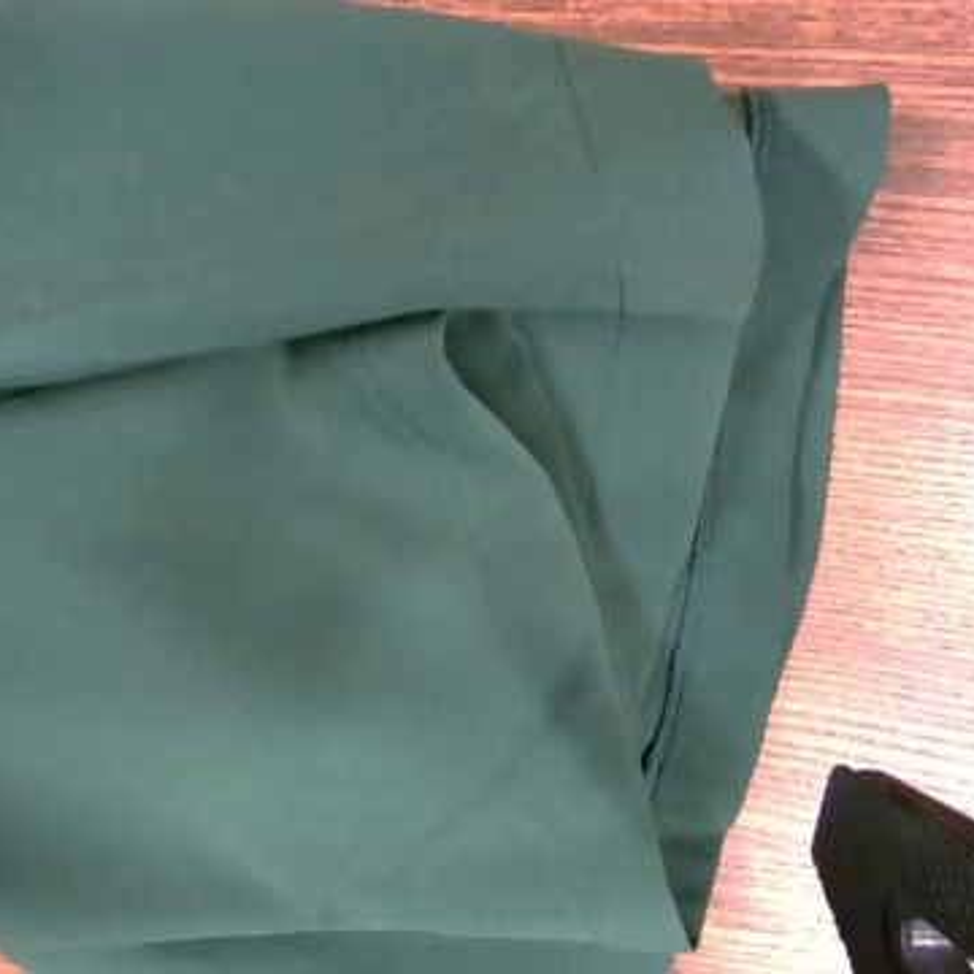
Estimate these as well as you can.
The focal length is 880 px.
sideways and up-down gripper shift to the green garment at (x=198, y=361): 2 inches to the left / 1 inch up.
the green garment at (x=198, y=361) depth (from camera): 7 inches.
